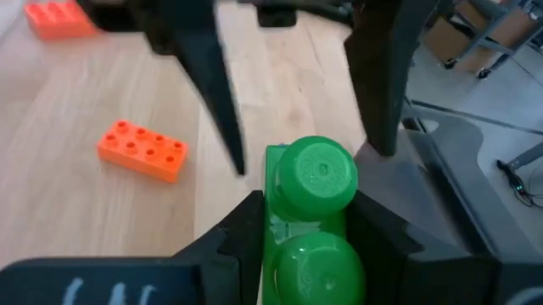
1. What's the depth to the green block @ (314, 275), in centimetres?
7.4 centimetres
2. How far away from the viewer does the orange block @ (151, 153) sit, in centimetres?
22.2 centimetres
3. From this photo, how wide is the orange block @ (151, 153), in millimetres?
34 millimetres
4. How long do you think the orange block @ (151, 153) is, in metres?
0.063 metres
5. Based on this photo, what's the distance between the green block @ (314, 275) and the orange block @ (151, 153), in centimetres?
18.7 centimetres
